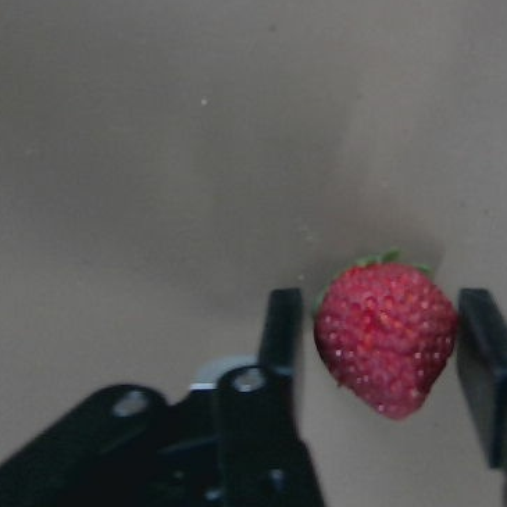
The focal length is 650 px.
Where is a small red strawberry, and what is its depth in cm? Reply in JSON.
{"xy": [384, 320], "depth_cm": 13.3}
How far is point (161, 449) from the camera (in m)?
0.102
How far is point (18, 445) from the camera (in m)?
0.174
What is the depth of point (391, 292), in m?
0.136
